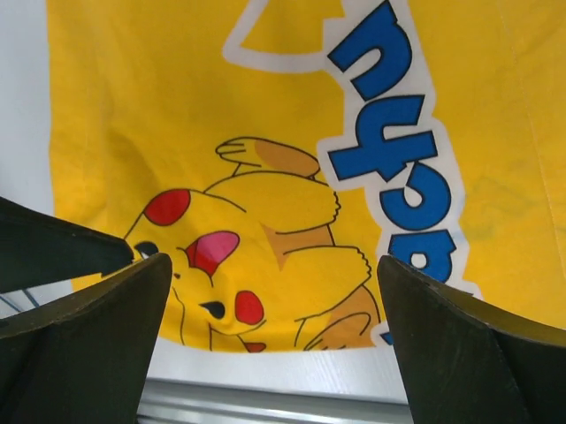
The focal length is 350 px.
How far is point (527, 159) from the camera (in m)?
0.20
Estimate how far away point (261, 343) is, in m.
0.32
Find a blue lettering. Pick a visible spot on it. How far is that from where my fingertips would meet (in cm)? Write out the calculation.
Where the fingertips would meet: pixel (274, 262), depth: about 14.9 cm
Blue lettering: pixel (380, 33), depth: about 19.8 cm
Forward = object depth - fingertip depth = 19.8 - 14.9 = 4.9 cm
Right of the fingertips: about 6.0 cm
Down from the fingertips: about -12.5 cm
Total distance = sqrt(forward^2 + right^2 + down^2) = sqrt(4.9^2 + 6.0^2 + (-12.5)^2) = 14.7 cm
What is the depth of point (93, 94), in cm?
29.4
